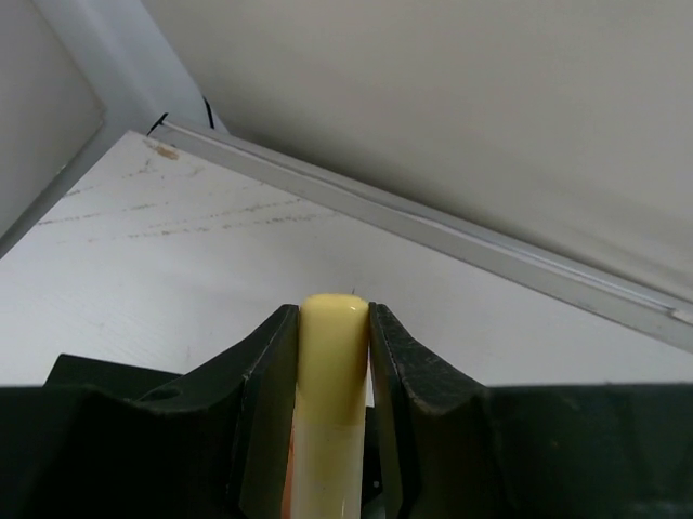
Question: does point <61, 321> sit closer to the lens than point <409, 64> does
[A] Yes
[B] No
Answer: [B]

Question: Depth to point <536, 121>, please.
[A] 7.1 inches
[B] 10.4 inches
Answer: [B]

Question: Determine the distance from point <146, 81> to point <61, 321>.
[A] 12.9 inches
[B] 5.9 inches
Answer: [A]

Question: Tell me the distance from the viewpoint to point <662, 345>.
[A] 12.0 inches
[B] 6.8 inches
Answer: [A]

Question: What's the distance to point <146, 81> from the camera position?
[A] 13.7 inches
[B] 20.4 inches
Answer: [B]

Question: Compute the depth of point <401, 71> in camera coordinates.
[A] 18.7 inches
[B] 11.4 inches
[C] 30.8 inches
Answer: [B]

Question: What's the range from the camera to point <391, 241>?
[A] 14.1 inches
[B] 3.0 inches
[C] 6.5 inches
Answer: [A]

